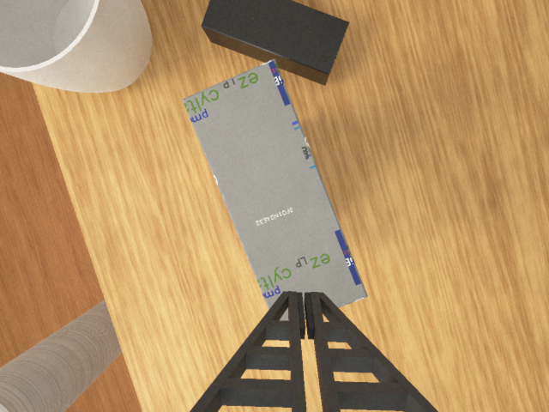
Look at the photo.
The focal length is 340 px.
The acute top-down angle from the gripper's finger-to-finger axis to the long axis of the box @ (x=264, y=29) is 20°.
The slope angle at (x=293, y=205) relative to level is 0°.
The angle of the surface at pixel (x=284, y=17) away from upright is 90°.
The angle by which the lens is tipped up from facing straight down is 6°.
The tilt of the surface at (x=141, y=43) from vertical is 10°.
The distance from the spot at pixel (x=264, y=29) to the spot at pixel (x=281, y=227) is 20cm.
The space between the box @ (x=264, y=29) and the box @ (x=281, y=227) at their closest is 5cm.
